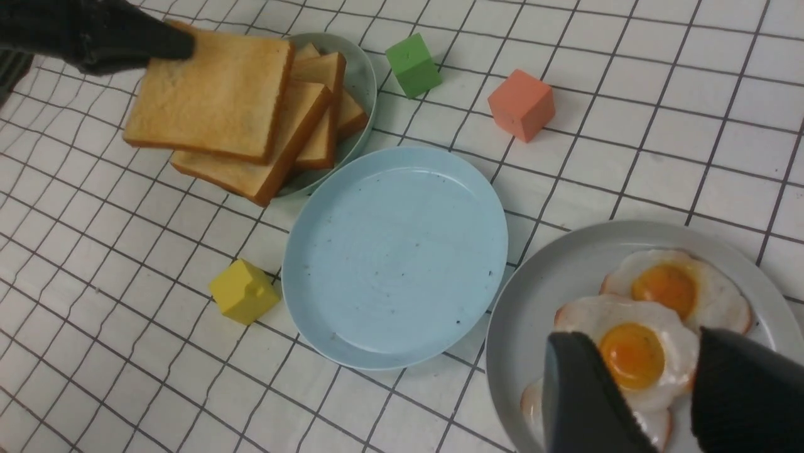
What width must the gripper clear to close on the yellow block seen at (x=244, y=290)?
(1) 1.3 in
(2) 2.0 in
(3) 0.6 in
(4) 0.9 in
2
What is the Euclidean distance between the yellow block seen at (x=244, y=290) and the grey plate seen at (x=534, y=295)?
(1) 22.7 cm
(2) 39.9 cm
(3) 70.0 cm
1
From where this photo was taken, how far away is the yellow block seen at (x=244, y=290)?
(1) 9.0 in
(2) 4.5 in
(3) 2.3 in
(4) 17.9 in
4
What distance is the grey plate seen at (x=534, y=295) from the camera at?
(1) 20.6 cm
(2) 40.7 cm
2
